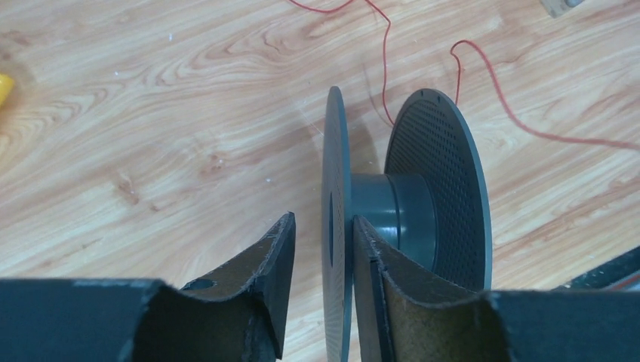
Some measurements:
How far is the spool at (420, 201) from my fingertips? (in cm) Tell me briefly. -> Looks like 7.2 centimetres.
